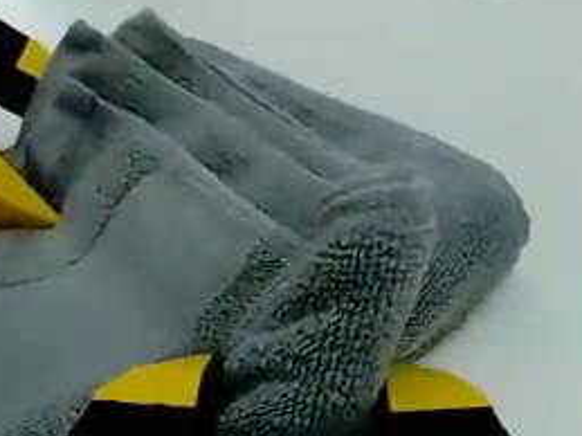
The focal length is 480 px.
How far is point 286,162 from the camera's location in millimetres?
140

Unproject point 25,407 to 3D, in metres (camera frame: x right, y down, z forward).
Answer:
(-0.071, 0.055, 0.108)

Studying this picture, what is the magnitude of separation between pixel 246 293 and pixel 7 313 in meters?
0.07

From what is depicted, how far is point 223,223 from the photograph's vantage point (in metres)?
0.13

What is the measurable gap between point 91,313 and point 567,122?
0.21m

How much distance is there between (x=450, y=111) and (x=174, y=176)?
0.13 meters

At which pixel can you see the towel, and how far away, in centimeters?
[255, 237], 12.7 centimeters

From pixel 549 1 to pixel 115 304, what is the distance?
302 millimetres

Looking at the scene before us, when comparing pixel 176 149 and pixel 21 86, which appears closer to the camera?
pixel 176 149

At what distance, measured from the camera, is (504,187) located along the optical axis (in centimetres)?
13.1

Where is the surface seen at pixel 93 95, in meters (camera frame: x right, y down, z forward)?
(-0.073, -0.044, 0.161)

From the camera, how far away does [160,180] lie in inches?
5.64

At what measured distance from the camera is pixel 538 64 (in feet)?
0.71

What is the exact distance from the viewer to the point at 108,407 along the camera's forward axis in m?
0.09

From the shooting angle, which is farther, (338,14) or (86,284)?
(338,14)

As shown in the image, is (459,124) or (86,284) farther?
(459,124)

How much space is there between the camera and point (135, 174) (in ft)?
0.48

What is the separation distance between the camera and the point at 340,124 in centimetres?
15.2
